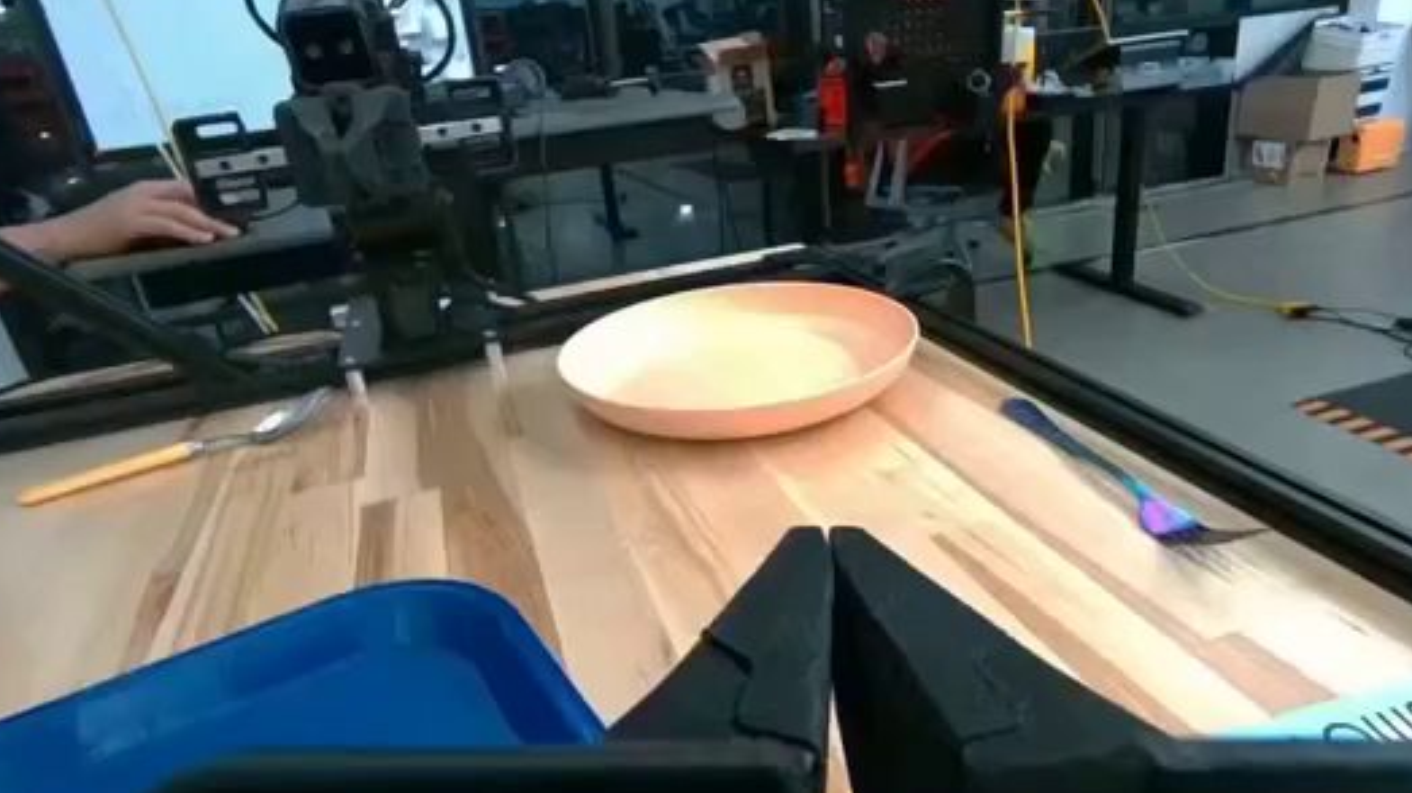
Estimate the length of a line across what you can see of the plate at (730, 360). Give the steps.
Real size ≈ 23.7 cm
Opposite edges: (560, 361), (905, 361)
Apparent size = 905 - 560 = 345 px
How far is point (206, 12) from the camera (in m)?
2.487
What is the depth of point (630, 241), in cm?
393.6
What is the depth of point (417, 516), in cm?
49.4
